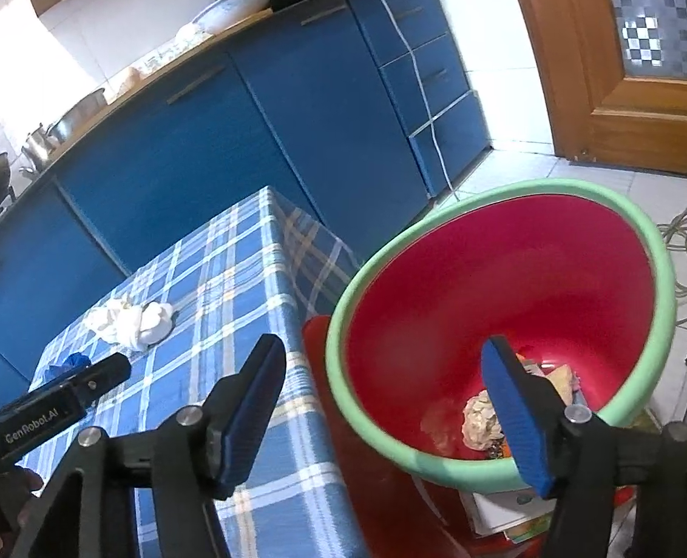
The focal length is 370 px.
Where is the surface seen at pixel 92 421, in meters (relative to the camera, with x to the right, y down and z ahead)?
(-0.270, 0.156, 0.310)

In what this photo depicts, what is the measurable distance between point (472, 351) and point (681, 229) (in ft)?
2.69

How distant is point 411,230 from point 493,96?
113.1cm

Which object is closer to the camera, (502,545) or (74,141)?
(502,545)

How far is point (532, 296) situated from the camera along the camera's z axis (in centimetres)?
35.8

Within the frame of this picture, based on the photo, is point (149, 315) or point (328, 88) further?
point (328, 88)

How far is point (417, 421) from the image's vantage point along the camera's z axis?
34.9 centimetres

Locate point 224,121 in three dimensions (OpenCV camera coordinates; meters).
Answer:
(-0.275, -0.344, 0.750)

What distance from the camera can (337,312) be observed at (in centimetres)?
29.6

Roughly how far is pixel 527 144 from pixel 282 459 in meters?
1.39

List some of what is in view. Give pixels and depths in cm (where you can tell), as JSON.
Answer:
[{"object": "red stool", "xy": [366, 499]}, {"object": "tissues", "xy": [135, 320], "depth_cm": 33.6}]

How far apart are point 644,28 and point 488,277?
0.92 meters

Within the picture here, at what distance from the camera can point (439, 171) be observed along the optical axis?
119.9 centimetres

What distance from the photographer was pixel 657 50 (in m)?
0.57

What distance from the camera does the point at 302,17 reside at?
0.76 meters

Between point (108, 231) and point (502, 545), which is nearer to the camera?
point (502, 545)

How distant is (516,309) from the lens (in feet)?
1.24

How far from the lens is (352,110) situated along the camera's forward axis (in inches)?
36.99
